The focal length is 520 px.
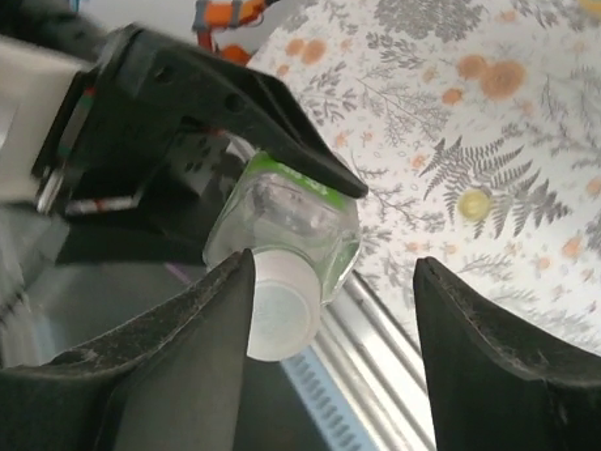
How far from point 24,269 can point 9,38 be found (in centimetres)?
88.0

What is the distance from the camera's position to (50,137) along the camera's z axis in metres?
0.20

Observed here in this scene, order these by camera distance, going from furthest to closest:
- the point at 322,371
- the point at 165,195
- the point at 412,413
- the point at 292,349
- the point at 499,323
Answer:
the point at 322,371 → the point at 412,413 → the point at 165,195 → the point at 292,349 → the point at 499,323

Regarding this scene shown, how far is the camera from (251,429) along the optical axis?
587mm

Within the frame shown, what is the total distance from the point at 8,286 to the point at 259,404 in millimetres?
670

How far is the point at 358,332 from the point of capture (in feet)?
1.77

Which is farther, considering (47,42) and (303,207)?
(47,42)

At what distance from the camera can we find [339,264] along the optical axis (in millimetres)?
210

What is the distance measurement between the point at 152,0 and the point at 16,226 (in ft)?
1.93

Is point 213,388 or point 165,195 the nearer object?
point 213,388

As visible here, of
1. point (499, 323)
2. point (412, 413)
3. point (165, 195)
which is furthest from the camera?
point (412, 413)

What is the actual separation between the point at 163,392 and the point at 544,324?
1.397ft

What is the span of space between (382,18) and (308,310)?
0.57m

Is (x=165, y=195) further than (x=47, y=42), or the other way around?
(x=165, y=195)

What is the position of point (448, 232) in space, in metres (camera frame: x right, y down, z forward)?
(0.149, 0.007, 0.508)

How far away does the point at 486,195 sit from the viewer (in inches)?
19.43

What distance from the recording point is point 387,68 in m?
0.62

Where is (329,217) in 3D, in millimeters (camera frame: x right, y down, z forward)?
(12, -3, 204)

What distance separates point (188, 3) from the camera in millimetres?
754

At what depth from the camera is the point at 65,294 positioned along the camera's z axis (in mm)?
895

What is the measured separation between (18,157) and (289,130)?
111mm

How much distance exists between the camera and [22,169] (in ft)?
0.67

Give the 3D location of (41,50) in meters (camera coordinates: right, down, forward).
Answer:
(-0.115, -0.078, 0.232)
